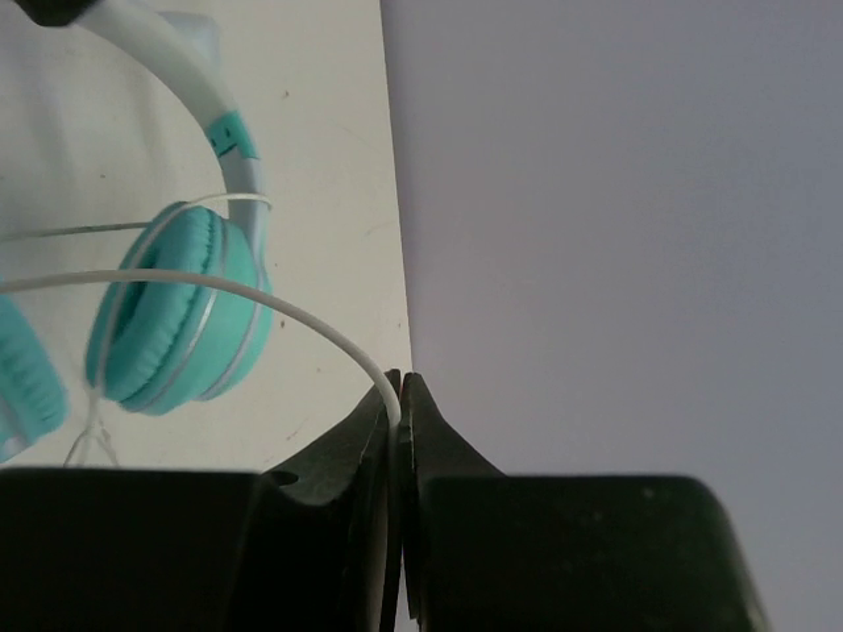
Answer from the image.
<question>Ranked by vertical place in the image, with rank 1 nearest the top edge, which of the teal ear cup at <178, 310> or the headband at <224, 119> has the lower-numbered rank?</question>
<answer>the headband</answer>
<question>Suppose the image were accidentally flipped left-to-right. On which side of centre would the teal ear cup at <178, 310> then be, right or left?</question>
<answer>right</answer>
